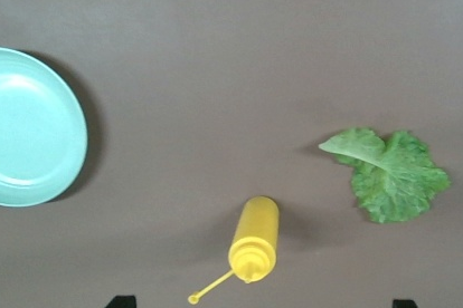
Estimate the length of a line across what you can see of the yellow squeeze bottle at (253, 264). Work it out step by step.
Actual size ≈ 4.7 cm
Endpoints: (229, 250), (269, 274)
Size in pixels = √((269 - 229)² + (274 - 250)²) = 47 px
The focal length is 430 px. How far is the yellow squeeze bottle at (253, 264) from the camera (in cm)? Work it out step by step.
Depth = focal length × actual size / size in pixels = 430 × 4.7 / 47 = 43.0 cm
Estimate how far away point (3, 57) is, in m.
0.514
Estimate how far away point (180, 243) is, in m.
0.584
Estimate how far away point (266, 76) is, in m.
0.533
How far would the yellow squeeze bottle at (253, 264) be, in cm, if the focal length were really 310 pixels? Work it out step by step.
Depth = focal length × actual size / size in pixels = 310 × 4.7 / 47 = 31.0 cm
